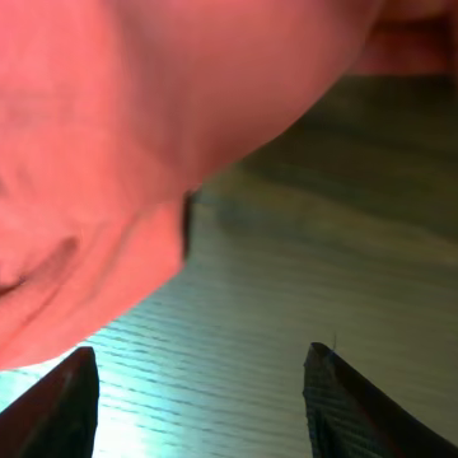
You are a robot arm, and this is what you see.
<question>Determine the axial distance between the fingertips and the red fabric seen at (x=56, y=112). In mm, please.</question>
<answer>88 millimeters</answer>
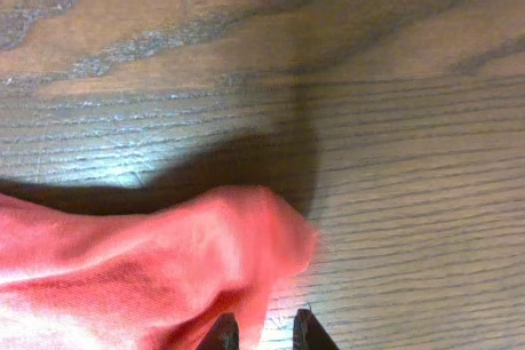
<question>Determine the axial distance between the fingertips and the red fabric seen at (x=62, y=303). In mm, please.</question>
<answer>41 millimeters</answer>
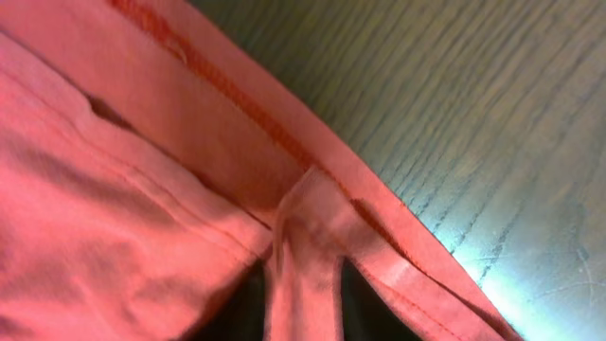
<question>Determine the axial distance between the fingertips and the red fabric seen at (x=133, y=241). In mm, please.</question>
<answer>31 millimeters</answer>
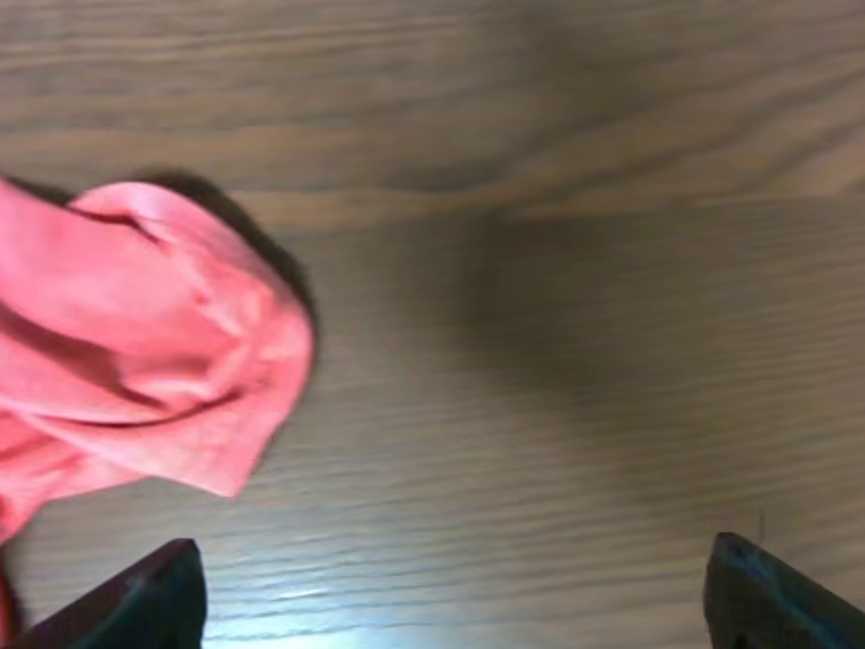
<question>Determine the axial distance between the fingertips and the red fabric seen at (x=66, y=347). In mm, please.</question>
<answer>142 millimeters</answer>
